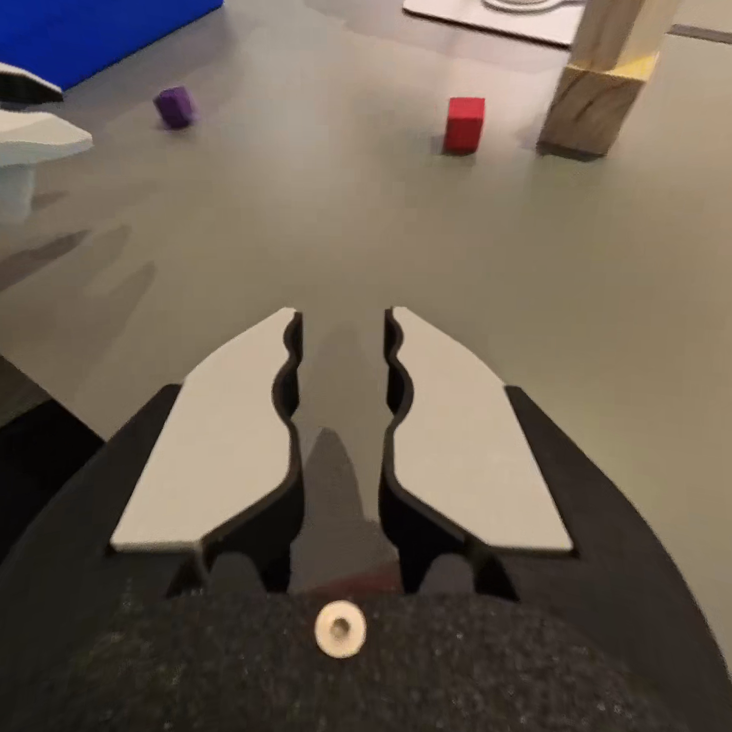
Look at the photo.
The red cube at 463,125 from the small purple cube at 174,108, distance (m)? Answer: 0.23 m
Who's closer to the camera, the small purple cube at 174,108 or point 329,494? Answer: point 329,494
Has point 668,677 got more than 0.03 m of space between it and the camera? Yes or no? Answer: yes
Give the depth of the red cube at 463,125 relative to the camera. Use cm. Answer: 29 cm
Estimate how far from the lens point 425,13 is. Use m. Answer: 0.43 m
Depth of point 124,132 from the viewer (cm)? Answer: 32 cm
